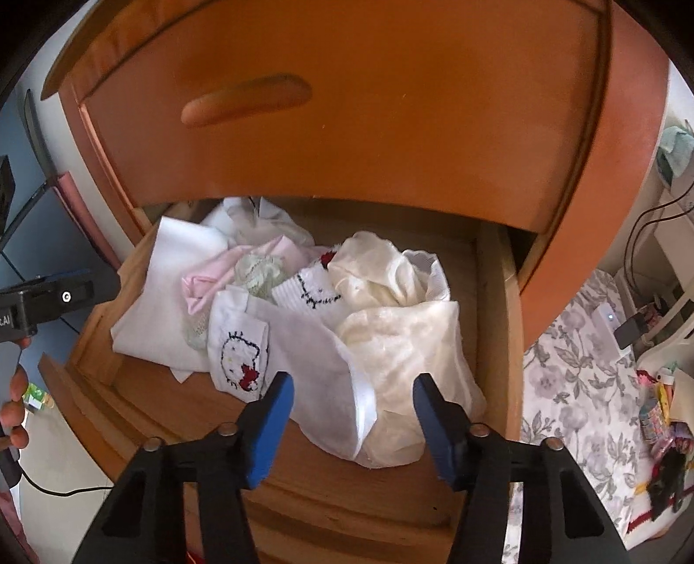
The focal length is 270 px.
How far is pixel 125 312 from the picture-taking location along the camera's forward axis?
0.218m

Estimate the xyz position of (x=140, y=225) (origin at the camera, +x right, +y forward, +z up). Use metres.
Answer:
(-0.242, 0.244, 0.073)

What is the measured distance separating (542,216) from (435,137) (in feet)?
0.260

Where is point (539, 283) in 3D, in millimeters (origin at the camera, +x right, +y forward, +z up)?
(135, 154, 2)

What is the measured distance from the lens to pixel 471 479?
0.175ft

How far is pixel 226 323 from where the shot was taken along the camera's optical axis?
0.178 m

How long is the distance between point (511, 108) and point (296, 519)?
26.7 centimetres

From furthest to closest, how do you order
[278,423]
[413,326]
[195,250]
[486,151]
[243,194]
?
[195,250] > [243,194] > [413,326] > [486,151] > [278,423]

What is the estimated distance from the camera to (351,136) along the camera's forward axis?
131mm

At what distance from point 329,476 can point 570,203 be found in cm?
22.7

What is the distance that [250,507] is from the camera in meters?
0.127

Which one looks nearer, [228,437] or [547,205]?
[228,437]

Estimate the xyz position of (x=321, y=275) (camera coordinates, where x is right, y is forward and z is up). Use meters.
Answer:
(-0.017, 0.175, 0.004)

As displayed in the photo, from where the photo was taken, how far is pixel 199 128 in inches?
5.60

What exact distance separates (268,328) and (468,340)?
6.25 inches

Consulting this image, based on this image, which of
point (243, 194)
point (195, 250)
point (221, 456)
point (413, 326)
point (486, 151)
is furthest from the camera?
point (195, 250)

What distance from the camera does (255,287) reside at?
188 mm

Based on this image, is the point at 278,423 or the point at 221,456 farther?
the point at 278,423

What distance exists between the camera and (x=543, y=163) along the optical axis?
10.3 cm

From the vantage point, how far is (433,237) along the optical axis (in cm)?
28.3

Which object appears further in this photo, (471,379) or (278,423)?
(471,379)

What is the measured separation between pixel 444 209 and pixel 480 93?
0.074m

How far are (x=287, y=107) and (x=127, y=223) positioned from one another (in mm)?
257
